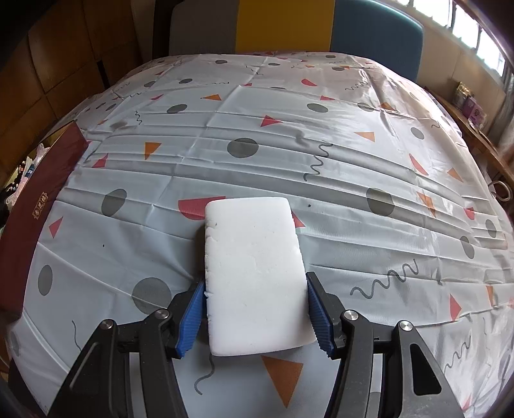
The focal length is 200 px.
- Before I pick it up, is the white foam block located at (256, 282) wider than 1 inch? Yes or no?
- Yes
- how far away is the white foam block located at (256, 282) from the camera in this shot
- Around 0.104 meters
